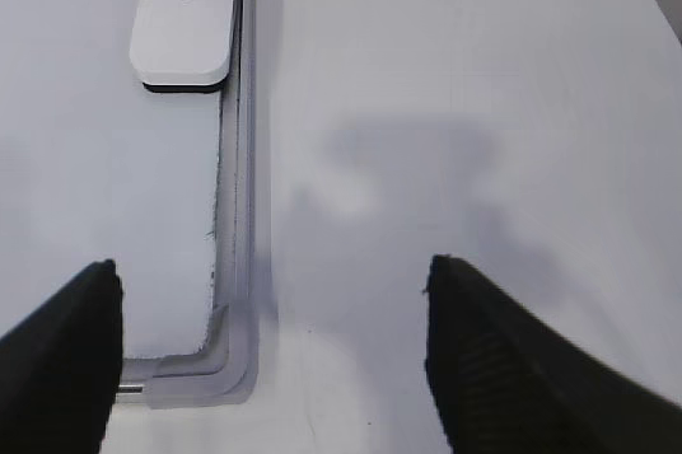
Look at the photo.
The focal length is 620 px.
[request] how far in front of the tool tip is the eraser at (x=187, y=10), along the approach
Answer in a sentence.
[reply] Along the gripper's pointing direction, the eraser at (x=187, y=10) lies ahead of the fingertips by 30.8 cm.
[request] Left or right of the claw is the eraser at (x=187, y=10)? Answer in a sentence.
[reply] Horizontally, the eraser at (x=187, y=10) is offset from the gripper to the left.
